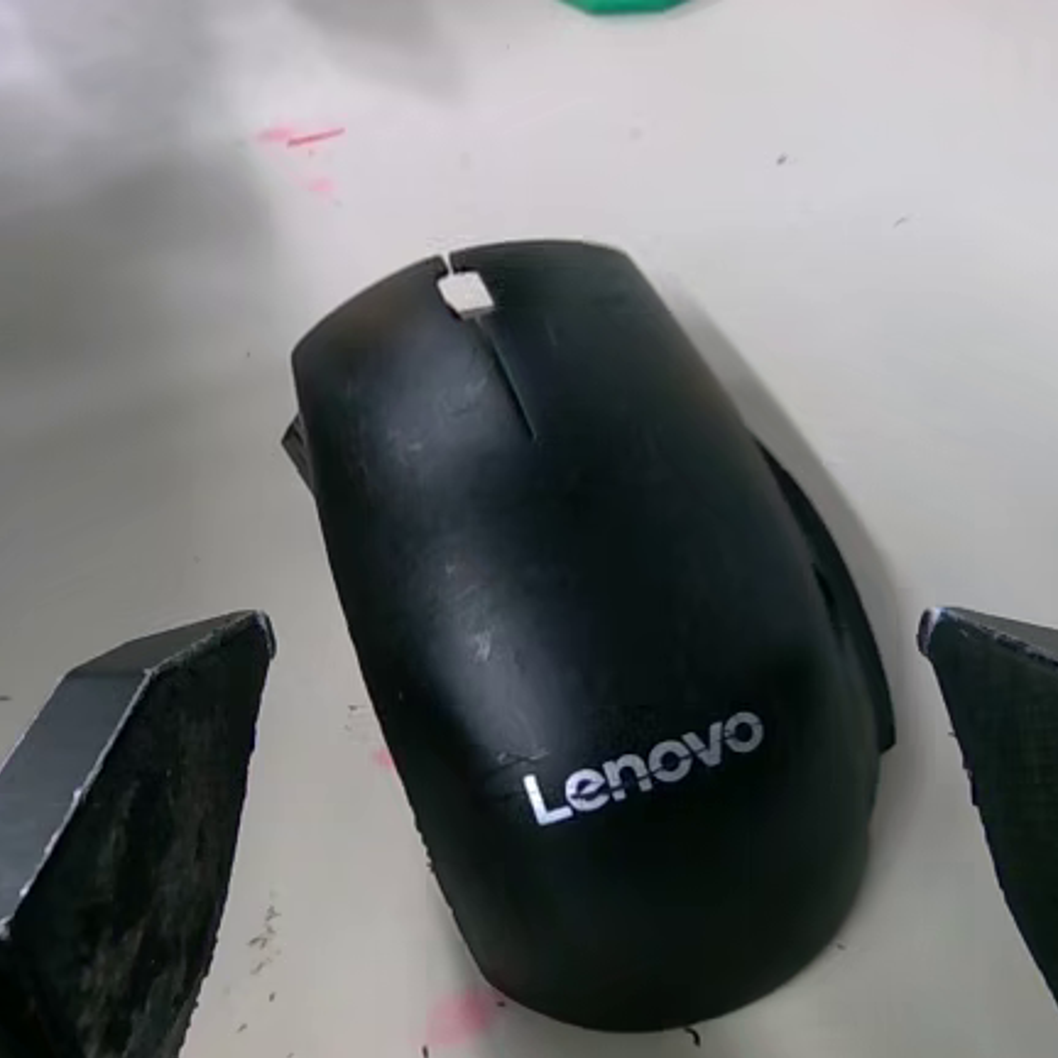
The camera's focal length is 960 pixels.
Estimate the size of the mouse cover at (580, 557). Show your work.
Real size ≈ 12.0 cm
Edge pixels: (468, 249), (744, 1003)
Size in pixels = √((744 - 468)² + (1003 - 249)²) = 803 px
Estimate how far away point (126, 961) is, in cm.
6.6
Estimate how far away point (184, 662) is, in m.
0.079
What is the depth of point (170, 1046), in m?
0.073
